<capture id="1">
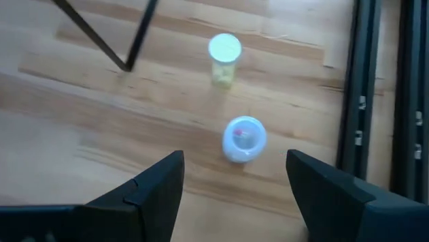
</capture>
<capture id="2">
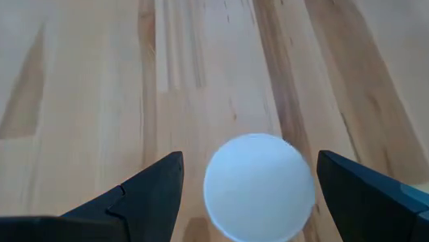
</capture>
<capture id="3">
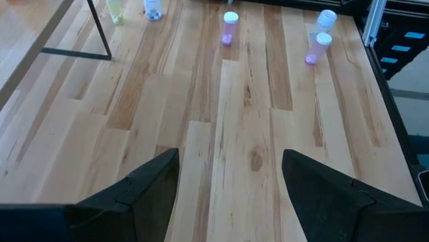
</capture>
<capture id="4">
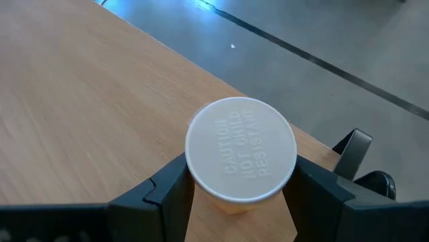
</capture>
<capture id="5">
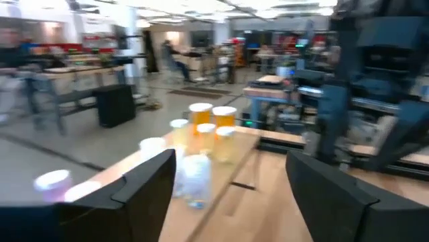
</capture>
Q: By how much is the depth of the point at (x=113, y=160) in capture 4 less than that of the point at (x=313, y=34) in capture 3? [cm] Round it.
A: 35 centimeters.
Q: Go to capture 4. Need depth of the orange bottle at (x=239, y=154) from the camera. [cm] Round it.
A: Approx. 8 centimeters.
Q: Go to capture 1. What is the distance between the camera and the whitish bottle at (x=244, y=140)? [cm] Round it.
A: Approx. 17 centimeters.
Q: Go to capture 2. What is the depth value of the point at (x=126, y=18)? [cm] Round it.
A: Approx. 24 centimeters.
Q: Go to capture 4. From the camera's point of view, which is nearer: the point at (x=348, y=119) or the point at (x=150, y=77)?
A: The point at (x=150, y=77).
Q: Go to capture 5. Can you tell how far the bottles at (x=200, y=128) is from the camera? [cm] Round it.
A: Approx. 38 centimeters.
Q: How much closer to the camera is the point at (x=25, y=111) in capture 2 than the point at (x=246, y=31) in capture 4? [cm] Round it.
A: 152 centimeters.
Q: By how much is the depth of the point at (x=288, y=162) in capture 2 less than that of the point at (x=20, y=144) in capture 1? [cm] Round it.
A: 12 centimeters.
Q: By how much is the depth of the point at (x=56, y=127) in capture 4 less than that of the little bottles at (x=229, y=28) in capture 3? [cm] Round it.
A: 27 centimeters.
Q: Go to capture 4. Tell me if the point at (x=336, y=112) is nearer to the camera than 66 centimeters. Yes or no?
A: No.
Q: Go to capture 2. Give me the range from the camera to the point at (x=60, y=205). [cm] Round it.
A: Approx. 18 centimeters.
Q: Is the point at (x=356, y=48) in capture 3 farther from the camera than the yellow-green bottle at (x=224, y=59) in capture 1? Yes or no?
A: Yes.
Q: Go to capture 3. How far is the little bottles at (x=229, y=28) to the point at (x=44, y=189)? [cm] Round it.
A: Approx. 39 centimeters.
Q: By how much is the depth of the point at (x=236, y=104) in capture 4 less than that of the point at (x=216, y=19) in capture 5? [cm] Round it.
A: 431 centimeters.
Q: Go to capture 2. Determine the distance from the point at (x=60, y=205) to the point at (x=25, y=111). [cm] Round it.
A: Approx. 8 centimeters.
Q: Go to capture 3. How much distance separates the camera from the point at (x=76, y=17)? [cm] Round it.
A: Approx. 47 centimeters.
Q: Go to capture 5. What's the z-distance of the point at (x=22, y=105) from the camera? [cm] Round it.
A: Approx. 329 centimeters.
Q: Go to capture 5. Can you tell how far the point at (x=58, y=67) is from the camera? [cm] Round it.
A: Approx. 292 centimeters.
